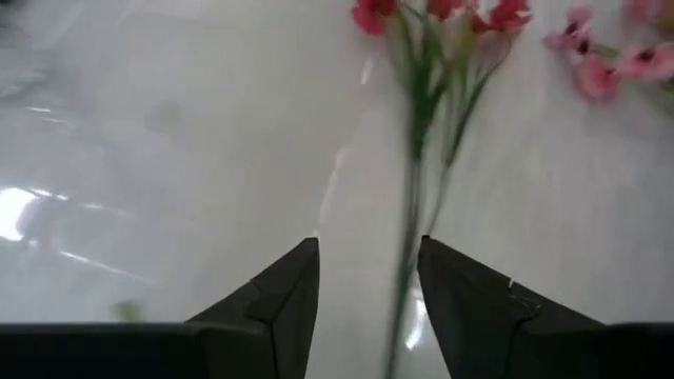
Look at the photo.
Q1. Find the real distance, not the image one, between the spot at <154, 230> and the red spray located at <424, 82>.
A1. About 22.4 cm, straight-line.

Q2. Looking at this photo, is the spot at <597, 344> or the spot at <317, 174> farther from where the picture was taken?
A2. The spot at <317, 174>, it's more distant.

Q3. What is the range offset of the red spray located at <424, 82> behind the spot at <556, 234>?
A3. Just about 5.0 cm.

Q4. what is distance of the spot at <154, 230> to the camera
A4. I'd estimate 22.4 cm.

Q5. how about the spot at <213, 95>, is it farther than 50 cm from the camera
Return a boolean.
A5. False

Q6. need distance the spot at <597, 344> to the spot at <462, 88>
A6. That's roughly 25.3 cm.

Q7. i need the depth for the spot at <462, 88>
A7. The depth is 26.6 cm.

